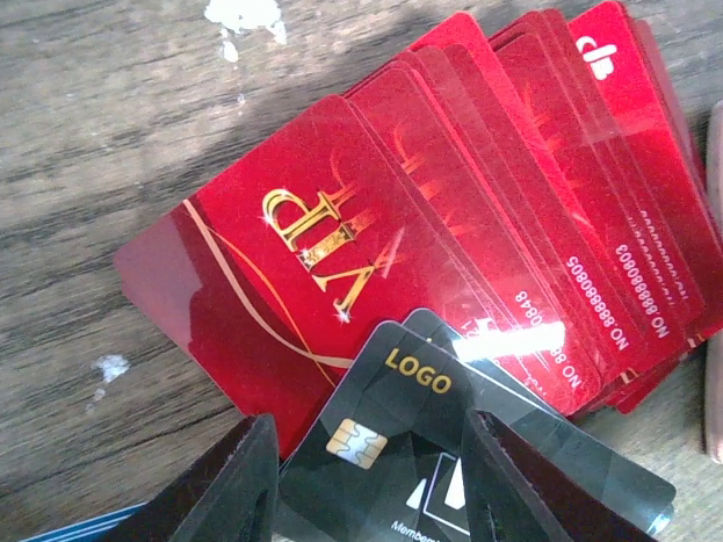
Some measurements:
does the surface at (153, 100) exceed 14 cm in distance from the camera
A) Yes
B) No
B
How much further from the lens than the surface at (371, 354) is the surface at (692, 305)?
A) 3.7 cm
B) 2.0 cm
B
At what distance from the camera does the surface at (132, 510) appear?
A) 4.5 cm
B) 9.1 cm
B
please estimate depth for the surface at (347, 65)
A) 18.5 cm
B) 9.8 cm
B
